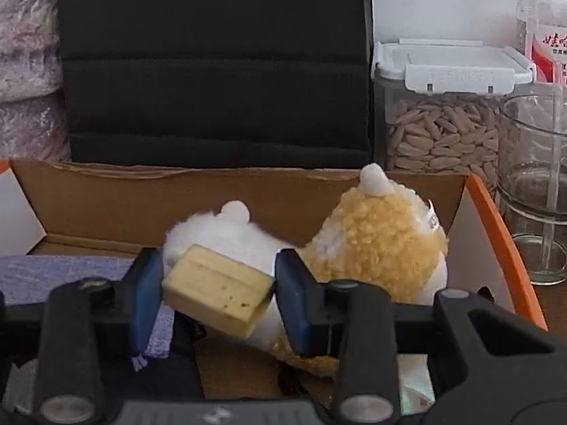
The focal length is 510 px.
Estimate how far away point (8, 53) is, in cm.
42.9
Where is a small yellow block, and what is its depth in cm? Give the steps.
Pixel: (215, 289)
Opposite edges: (202, 323), (231, 259)
Span in pixels = sqrt((231 - 202)**2 + (323 - 259)**2) = 70 px
Physical span ~ 2.0 cm
Depth = focal length * physical span / span in pixels = 510 * 2.0 / 70 = 14.6 cm
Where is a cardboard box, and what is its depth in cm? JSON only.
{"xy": [89, 209], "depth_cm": 35.9}
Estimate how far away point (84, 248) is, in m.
0.365
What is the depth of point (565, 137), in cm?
23.2
